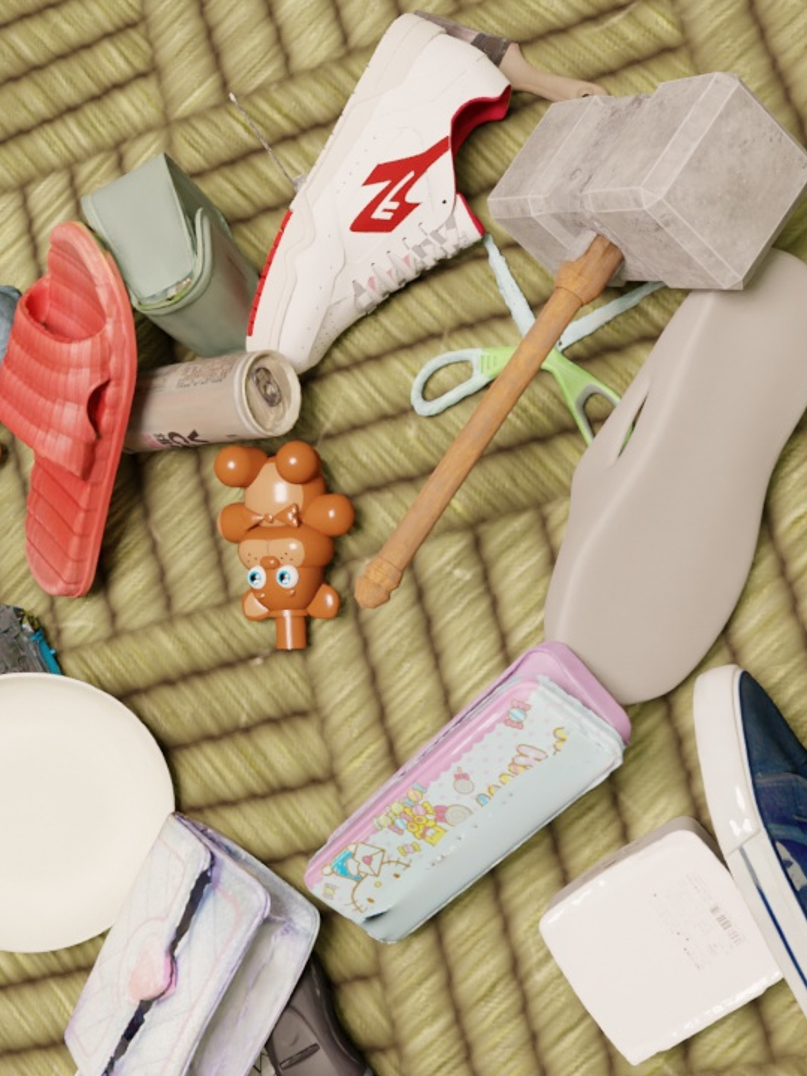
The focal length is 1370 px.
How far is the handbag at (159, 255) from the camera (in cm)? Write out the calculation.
Edges: (127, 172), (237, 351)
Physical size across the line of sight ≈ 13.3 cm
Apparent size = √((237 - 127)² + (351 - 172)²) = 210 px
Depth = focal length · physical size / apparent size = 1370 · 13.3 / 210 = 86.8 cm
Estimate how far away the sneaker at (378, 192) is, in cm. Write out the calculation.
Edges: (475, 31), (306, 371)
Physical size across the line of sight ≈ 23.6 cm
Apparent size = √((475 - 306)² + (371 - 31)²) = 380 px
Depth = focal length · physical size / apparent size = 1370 · 23.6 / 380 = 85.1 cm
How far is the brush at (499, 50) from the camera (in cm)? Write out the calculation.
Edges: (415, 10), (589, 96)
Physical size across the line of sight ≈ 12.4 cm
Apparent size = √((589 - 415)² + (96 - 10)²) = 194 px
Depth = focal length · physical size / apparent size = 1370 · 12.4 / 194 = 87.6 cm
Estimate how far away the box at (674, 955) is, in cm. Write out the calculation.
Edges: (604, 859), (704, 1029)
Physical size across the line of sight ≈ 11.1 cm
Apparent size = √((704 - 604)² + (1029 - 859)²) = 197 px
Depth = focal length · physical size / apparent size = 1370 · 11.1 / 197 = 77.2 cm
